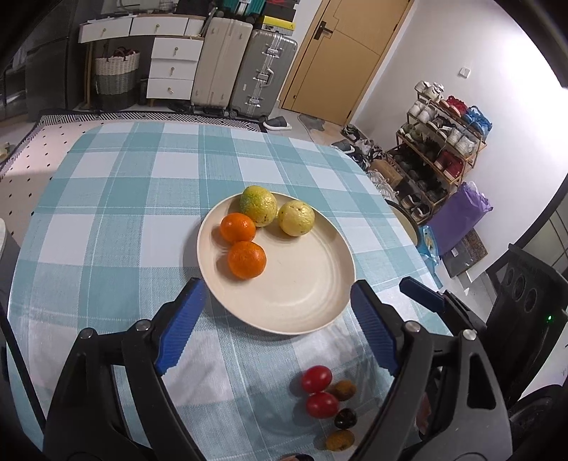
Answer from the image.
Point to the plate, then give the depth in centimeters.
(312, 312), 26 cm
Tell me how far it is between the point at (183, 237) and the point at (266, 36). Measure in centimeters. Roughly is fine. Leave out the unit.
164
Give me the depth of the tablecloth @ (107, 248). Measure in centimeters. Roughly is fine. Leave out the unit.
22
